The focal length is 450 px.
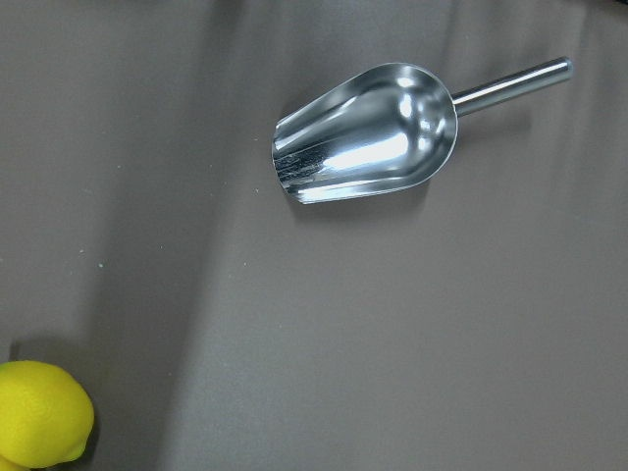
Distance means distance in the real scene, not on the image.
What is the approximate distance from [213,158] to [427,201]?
0.187 meters

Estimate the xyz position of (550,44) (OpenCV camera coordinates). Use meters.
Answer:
(0.208, -0.167, 0.400)

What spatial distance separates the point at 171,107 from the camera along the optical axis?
377 mm

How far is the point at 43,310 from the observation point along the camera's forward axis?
0.373 m

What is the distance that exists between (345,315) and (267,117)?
0.182 metres

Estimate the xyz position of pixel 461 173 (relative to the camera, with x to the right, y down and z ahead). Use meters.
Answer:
(0.128, -0.053, 0.397)

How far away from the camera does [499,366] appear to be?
1.321 ft

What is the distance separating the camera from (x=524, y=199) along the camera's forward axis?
0.401m

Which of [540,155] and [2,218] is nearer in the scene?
[2,218]

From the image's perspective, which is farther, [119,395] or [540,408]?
[540,408]

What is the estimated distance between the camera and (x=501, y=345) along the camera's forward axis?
402 millimetres

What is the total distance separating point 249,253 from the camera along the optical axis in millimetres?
385

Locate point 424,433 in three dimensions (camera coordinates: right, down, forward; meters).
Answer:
(0.096, 0.175, 0.399)

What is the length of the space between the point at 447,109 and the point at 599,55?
0.175m

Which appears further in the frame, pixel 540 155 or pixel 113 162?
pixel 540 155

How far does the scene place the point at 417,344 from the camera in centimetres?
39.7

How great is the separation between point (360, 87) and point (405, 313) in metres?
0.193

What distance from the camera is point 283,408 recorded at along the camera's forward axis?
0.390 metres

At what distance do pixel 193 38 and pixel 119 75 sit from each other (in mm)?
68

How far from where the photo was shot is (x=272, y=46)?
382 millimetres

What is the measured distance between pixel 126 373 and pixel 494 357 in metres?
0.317
